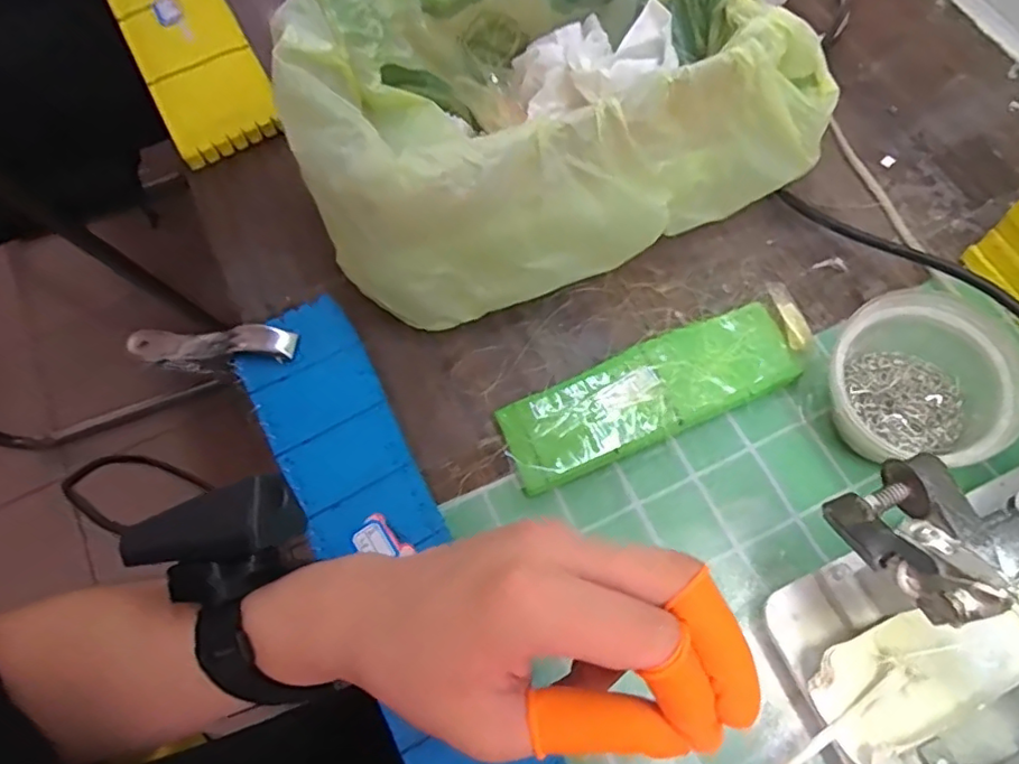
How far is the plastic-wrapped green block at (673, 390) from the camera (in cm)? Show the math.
Edge pixels: (509, 457), (805, 322)
True size ≈ 19.4 cm
Apparent size = √((805 − 509)² + (457 − 322)²) = 325 px
Focal length ≈ 640 px
Depth = focal length × true size / apparent size = 640 × 19.4 / 325 = 38.2 cm
